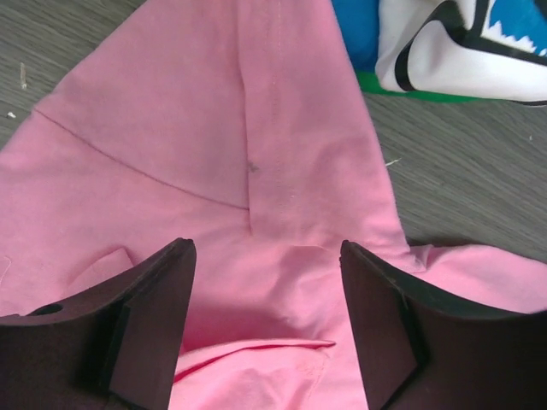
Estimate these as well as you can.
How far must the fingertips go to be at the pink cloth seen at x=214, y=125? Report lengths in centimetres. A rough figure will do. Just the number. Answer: 7
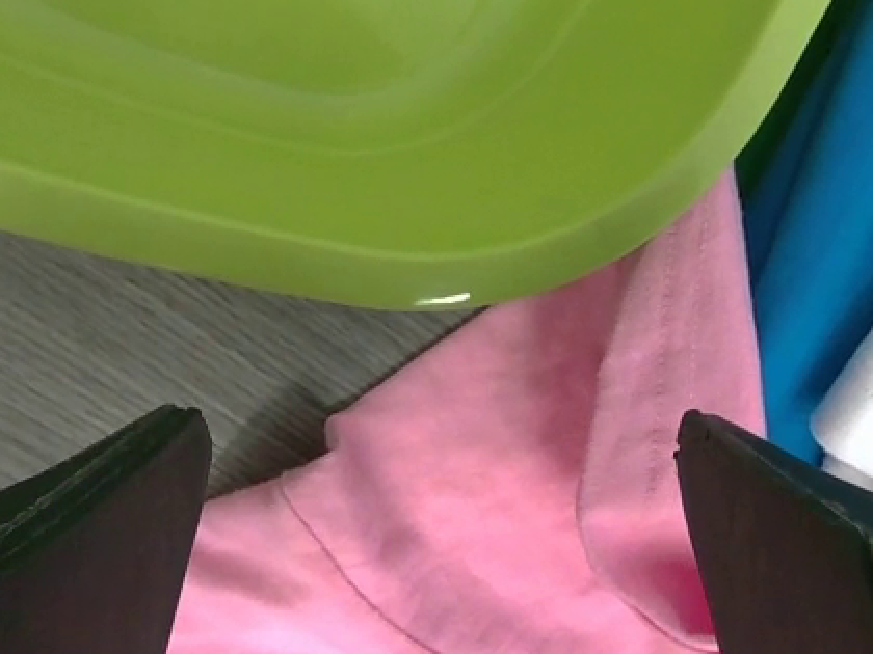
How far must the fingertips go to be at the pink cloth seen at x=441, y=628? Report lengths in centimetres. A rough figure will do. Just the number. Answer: 9
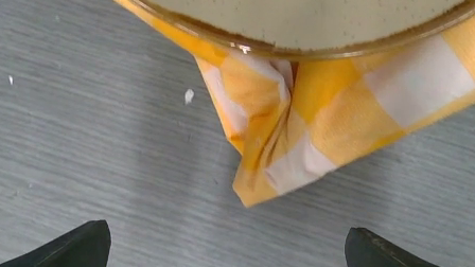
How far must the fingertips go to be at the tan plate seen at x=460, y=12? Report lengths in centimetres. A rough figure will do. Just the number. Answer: 10
